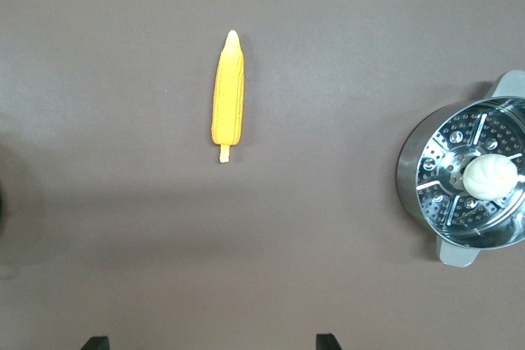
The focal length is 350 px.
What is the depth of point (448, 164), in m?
0.550
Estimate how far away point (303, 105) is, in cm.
60.0
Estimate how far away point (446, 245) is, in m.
0.582
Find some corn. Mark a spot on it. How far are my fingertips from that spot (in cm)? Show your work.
Where the fingertips would meet: at (214, 339), depth ≈ 16.4 cm
Corn: at (229, 82), depth ≈ 55.8 cm
Ahead = object depth - fingertip depth = 55.8 - 16.4 = 39.4 cm
Right of the fingertips ≈ -0.2 cm
Down from the fingertips ≈ -26.5 cm
Total distance = sqrt(ahead^2 + right^2 + down^2) = sqrt(39.4^2 + (-0.2)^2 + (-26.5)^2) = 47.5 cm
